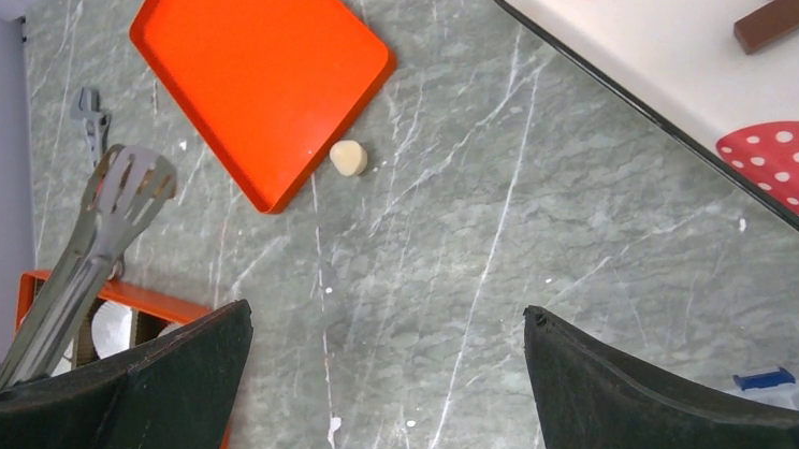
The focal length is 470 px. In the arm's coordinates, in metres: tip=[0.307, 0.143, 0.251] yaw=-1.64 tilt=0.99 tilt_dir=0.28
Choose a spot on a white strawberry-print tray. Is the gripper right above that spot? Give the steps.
White strawberry-print tray: pixel (755, 109)
Spot straight below the gripper: (538, 288)
Error right in the picture ≈ 0.139 m
Error up in the picture ≈ 0.118 m
Picture right, in the arm's axes = (cos(yaw), sin(yaw)) = (cos(-1.64), sin(-1.64)) = (-0.069, -0.998)
Picture up, in the arm's axes = (-sin(yaw), cos(yaw)) = (0.998, -0.069)
Move = error right × picture right + error up × picture up = 0.139 × (-0.069, -0.998) + 0.118 × (0.998, -0.069) = (0.108, -0.147) m
New position = tip + move = (0.307, 0.143) + (0.108, -0.147) = (0.415, -0.004) m
Length of the move = √(0.108² + (-0.147)²) = 0.182 m
Lined up (within 0.02 m)? 0.182 ≥ 0.02, so no
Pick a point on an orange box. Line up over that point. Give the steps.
Orange box: pixel (170, 309)
Spot straight below the gripper: (538, 288)
Error right in the picture ≈ -0.363 m
Error up in the picture ≈ -0.027 m
Picture right, in the arm's axes = (cos(yaw), sin(yaw)) = (cos(-1.64), sin(-1.64)) = (-0.069, -0.998)
Picture up, in the arm's axes = (-sin(yaw), cos(yaw)) = (0.998, -0.069)
Move = error right × picture right + error up × picture up = -0.363 × (-0.069, -0.998) + (-0.027) × (0.998, -0.069) = (-0.002, 0.364) m
New position = tip + move = (0.307, 0.143) + (-0.002, 0.364) = (0.305, 0.507) m
Length of the move = √((-0.002)² + 0.364²) = 0.364 m
Lined up before moving (within 0.02 m)? 0.364 ≥ 0.02, so no
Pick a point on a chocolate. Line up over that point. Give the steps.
Chocolate: pixel (761, 30)
Spot straight below the gripper: (538, 288)
Error right in the picture ≈ 0.141 m
Error up in the picture ≈ 0.161 m
Picture right, in the arm's axes = (cos(yaw), sin(yaw)) = (cos(-1.64), sin(-1.64)) = (-0.069, -0.998)
Picture up, in the arm's axes = (-sin(yaw), cos(yaw)) = (0.998, -0.069)
Move = error right × picture right + error up × picture up = 0.141 × (-0.069, -0.998) + 0.161 × (0.998, -0.069) = (0.151, -0.152) m
New position = tip + move = (0.307, 0.143) + (0.151, -0.152) = (0.458, -0.009) m
Length of the move = √(0.151² + (-0.152)²) = 0.214 m
Lined up before moving (within 0.02 m)? 0.214 ≥ 0.02, so no
